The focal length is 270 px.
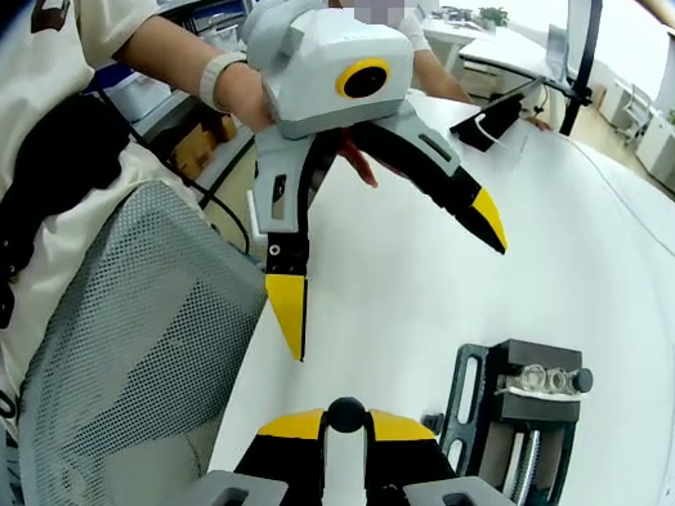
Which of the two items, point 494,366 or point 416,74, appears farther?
point 416,74

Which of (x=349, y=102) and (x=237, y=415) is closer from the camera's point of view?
(x=349, y=102)

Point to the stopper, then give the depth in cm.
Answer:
(345, 413), 11.0 cm

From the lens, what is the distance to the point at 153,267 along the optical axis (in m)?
0.189

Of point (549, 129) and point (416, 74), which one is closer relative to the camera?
point (549, 129)

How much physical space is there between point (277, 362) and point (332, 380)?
5.2 centimetres

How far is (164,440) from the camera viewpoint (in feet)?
0.572

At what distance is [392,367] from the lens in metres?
0.209

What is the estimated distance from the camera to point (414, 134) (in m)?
0.165

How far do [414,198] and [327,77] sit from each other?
0.769 ft

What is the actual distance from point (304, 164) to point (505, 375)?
0.205m

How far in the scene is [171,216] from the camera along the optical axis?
195 millimetres

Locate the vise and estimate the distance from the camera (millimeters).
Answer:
[519,438], 136 millimeters

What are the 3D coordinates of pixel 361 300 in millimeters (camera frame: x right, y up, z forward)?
(22, -44, 248)

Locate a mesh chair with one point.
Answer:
[134, 367]

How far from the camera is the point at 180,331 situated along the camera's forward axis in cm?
21.0

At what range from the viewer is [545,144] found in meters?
0.385

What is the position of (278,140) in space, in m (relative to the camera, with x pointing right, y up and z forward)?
(-0.034, 0.066, 0.148)

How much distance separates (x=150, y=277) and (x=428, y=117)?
484 mm

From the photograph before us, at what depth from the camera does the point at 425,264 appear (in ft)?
0.861
